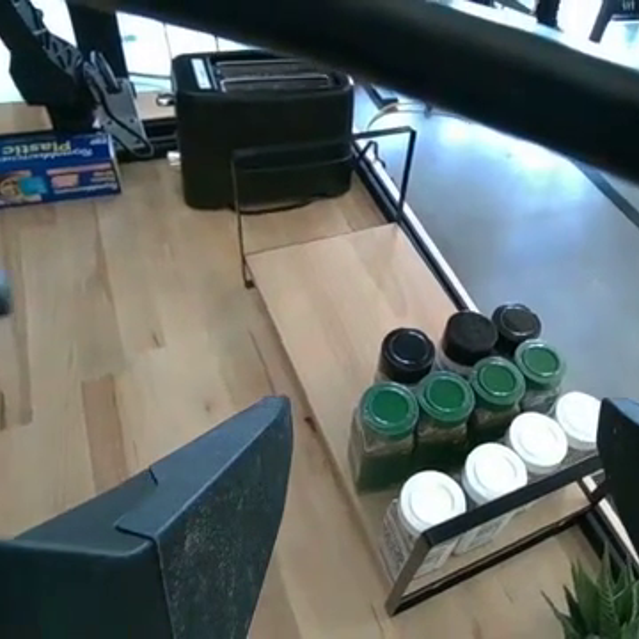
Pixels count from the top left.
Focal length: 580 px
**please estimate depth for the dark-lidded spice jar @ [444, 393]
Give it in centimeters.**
43.9 centimeters

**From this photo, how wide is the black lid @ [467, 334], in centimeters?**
4.2 centimeters

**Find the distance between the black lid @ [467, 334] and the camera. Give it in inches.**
18.7 inches

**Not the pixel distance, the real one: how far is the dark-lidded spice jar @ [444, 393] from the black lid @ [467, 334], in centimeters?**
6.1 centimeters

